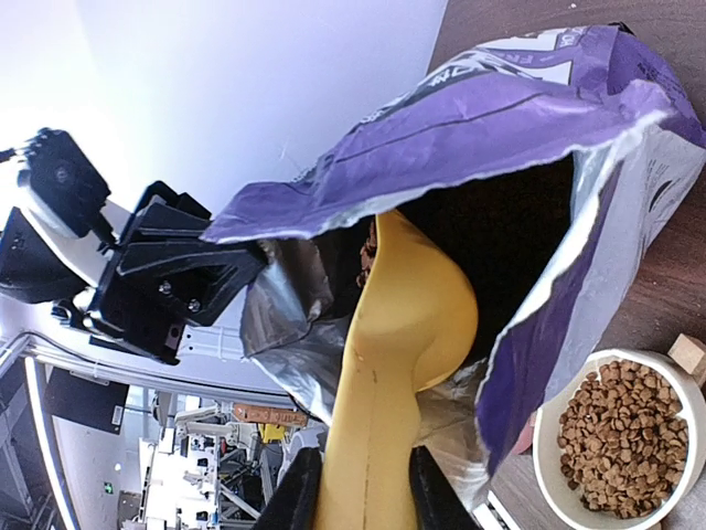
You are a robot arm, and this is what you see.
Query: the depth at point (391, 390), in centimetres?
Result: About 9.6 cm.
Query: the depth at point (414, 363), in centimetres?
Result: About 10.9 cm.
Query: the depth at point (206, 146), in centimetres?
Result: About 63.3 cm.
Query: the depth at point (166, 275), in centimetres?
Result: About 17.5 cm.
Query: the depth at point (159, 18), in centimetres?
Result: About 52.6 cm.
Query: the depth at point (157, 432), in centimetres?
Result: About 373.8 cm.
